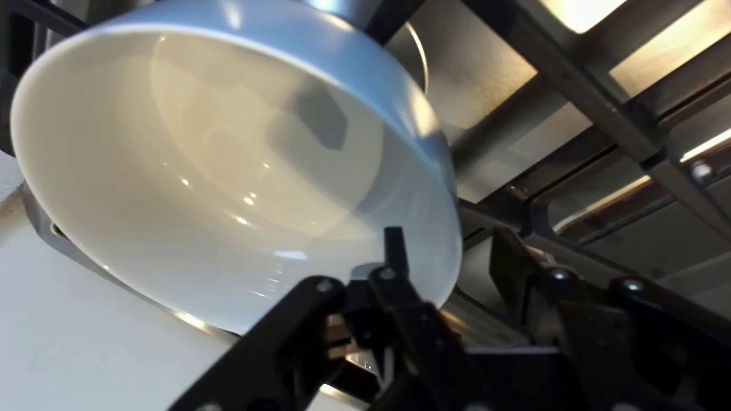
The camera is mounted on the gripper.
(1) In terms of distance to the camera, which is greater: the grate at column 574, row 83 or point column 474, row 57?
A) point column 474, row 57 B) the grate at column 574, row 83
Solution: A
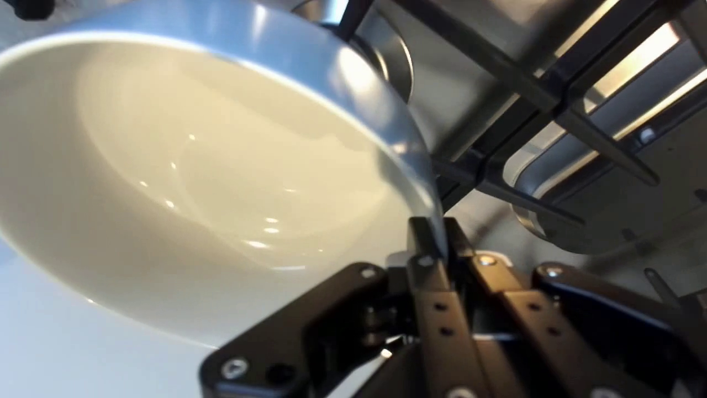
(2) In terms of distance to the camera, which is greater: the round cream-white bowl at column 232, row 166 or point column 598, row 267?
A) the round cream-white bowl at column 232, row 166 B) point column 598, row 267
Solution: B
